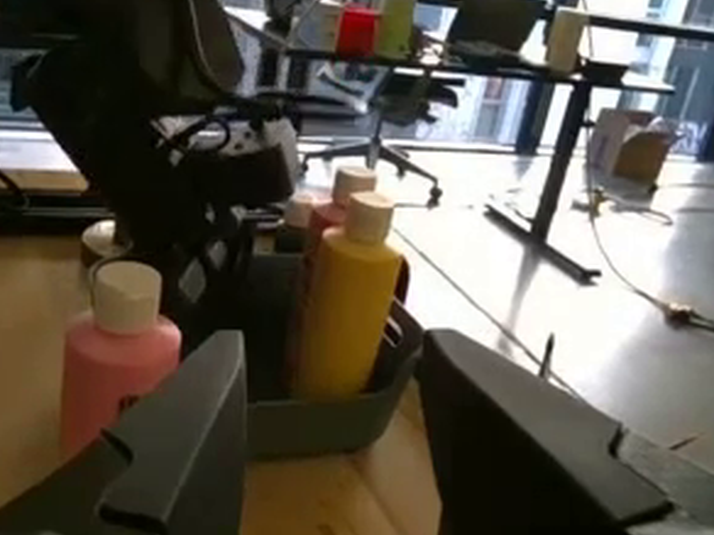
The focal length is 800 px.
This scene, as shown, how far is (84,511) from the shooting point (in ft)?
0.19

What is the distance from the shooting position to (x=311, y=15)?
94.89 inches

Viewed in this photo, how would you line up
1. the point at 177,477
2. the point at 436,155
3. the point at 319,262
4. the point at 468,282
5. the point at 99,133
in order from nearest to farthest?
1. the point at 177,477
2. the point at 99,133
3. the point at 319,262
4. the point at 468,282
5. the point at 436,155

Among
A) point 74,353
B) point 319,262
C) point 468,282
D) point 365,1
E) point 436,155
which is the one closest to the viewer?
point 74,353

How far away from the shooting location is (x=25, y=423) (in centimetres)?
47.1

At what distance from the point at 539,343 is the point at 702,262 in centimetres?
142.7

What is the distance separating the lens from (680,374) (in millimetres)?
2649

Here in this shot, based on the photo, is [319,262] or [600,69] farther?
[600,69]

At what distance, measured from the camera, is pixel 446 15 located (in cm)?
394.8

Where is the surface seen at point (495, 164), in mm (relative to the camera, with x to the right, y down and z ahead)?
(744, -567, 4407)

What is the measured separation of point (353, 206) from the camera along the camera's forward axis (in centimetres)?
46.7

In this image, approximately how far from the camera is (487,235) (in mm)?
3443

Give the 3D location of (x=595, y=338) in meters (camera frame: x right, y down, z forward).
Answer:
(0.788, 0.232, 2.761)

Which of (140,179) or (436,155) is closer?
(140,179)

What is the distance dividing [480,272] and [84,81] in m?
2.73

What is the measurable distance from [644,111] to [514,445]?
5.07 m

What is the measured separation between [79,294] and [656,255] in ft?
11.03

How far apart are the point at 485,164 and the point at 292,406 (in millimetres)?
4040

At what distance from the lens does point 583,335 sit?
9.052 feet

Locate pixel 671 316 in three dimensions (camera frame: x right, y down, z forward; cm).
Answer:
(114.2, 17.4, 305.1)

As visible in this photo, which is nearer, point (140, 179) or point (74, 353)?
point (74, 353)

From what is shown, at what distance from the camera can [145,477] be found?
6.5 cm

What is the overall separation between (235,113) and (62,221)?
0.37 meters
